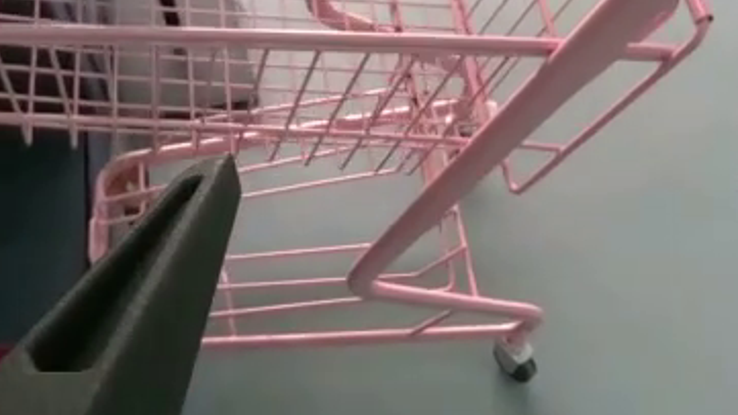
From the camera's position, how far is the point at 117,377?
3.25 inches

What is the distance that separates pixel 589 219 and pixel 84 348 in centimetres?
115.3

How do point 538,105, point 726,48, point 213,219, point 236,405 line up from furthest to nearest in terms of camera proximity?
point 726,48 > point 236,405 > point 538,105 > point 213,219

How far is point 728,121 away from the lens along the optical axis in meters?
1.29

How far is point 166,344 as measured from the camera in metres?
0.10

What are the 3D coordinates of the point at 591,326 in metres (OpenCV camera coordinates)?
(0.368, 0.196, 1.081)

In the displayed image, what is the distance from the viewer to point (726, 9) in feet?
4.69

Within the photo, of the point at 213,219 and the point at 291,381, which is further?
the point at 291,381

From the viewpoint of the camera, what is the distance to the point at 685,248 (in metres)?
1.16

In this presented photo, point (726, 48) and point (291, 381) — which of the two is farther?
point (726, 48)

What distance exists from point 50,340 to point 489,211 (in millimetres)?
1088

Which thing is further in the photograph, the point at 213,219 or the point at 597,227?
the point at 597,227

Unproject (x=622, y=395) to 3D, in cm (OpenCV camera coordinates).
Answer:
(40.3, 30.0, 103.8)

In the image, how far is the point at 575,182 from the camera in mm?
1186

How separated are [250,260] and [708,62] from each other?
1.02 meters

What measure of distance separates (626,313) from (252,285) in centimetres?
61.0

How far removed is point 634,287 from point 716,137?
389 millimetres

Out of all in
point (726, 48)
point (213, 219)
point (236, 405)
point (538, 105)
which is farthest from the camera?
point (726, 48)

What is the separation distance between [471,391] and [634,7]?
2.640ft

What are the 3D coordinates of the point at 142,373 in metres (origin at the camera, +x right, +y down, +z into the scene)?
(-0.028, 0.021, 0.089)

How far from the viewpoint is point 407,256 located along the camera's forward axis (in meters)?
1.09

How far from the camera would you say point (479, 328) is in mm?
950

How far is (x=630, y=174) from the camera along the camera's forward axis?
1.21 meters
